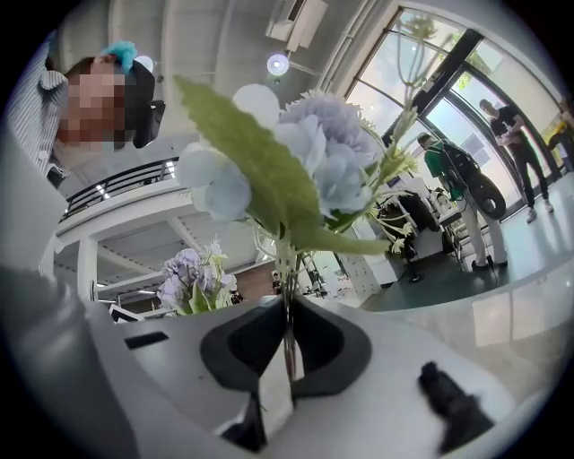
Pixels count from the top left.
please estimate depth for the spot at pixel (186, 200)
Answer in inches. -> approx. 63.7 in
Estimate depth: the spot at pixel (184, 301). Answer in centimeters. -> approx. 18.0 cm
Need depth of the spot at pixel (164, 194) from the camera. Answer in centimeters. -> approx. 153.6 cm
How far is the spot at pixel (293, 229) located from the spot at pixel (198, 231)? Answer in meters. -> approx. 3.208 m
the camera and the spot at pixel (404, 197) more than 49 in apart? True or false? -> true
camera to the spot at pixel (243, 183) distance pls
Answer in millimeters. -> approx. 81 mm
